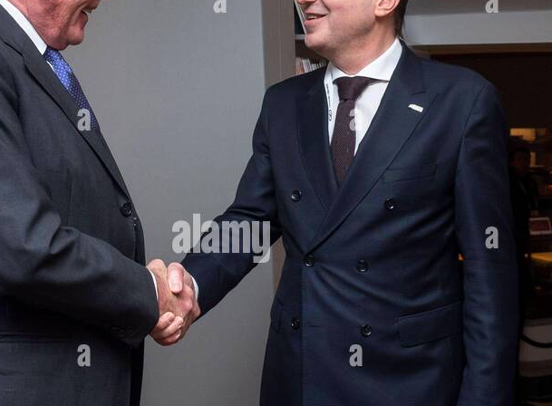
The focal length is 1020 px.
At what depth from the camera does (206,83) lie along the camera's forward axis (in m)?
3.01

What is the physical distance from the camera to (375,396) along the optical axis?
1.96 metres

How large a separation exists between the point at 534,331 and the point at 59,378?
5808mm

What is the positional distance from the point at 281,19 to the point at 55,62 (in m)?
1.37

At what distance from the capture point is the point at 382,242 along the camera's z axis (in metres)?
1.97

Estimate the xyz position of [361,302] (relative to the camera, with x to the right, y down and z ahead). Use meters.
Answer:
(0.17, 0.19, 1.98)

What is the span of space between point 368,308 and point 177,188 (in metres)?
1.22

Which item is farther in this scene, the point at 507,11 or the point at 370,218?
the point at 507,11

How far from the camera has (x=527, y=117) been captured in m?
6.91

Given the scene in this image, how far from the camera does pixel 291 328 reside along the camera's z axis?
206 centimetres

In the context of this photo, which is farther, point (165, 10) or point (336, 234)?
point (165, 10)

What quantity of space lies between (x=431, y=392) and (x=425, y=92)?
58 cm

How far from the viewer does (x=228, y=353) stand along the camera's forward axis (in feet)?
9.99

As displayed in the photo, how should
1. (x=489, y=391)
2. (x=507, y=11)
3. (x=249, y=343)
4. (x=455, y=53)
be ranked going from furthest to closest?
(x=455, y=53), (x=507, y=11), (x=249, y=343), (x=489, y=391)

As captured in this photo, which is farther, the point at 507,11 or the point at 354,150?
the point at 507,11

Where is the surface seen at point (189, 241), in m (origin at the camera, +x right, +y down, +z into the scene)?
(-0.26, 0.12, 3.07)

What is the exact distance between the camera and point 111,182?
180 cm

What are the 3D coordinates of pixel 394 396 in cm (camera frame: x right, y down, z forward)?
(23, 37, 196)

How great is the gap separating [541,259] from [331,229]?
5657 mm

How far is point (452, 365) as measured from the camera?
1.99 metres

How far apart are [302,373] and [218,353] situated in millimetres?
1071

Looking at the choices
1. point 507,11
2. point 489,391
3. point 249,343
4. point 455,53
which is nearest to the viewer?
point 489,391

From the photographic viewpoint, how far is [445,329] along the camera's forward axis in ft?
6.54
